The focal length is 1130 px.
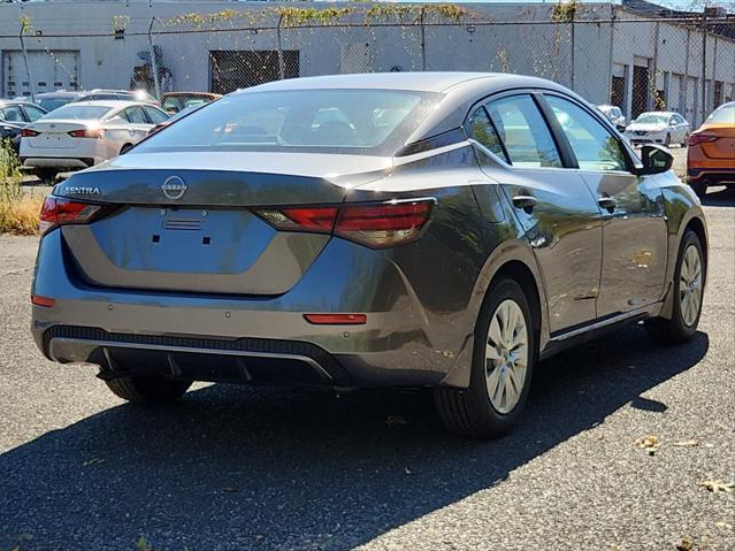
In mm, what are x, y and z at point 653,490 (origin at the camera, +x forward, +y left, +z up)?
(4251, -1073, -806)

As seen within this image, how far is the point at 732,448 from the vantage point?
15.7 ft

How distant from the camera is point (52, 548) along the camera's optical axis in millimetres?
3763

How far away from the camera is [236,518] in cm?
400

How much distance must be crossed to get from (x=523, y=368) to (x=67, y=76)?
41.2 metres

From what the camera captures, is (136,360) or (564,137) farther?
(564,137)

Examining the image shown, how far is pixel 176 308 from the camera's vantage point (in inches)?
171

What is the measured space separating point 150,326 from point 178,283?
8.0 inches

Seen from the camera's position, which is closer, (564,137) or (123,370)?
(123,370)

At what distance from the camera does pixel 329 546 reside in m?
3.70

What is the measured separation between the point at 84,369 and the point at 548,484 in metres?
3.13

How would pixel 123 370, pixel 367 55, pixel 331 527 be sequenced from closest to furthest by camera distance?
1. pixel 331 527
2. pixel 123 370
3. pixel 367 55

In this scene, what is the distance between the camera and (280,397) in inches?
226

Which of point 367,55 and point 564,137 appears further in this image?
point 367,55

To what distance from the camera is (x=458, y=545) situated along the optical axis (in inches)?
146

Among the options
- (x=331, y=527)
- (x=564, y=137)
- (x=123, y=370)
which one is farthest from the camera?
(x=564, y=137)

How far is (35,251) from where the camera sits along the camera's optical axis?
11.5 meters

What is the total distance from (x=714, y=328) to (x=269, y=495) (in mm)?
4224

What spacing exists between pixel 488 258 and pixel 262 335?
40.5 inches

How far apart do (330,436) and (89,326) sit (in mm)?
1183

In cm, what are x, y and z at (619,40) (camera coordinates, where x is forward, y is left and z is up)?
(3860, -857, 798)

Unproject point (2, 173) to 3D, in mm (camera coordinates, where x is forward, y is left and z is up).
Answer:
(13521, 4347, 1220)

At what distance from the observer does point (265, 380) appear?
14.3 feet
